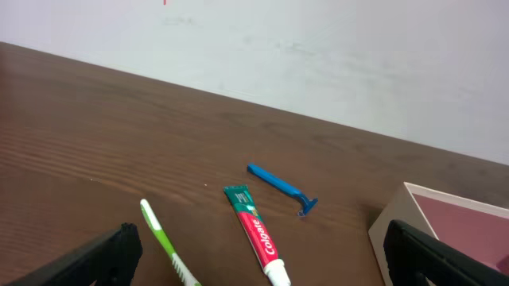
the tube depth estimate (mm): 335
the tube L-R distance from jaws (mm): left: 25
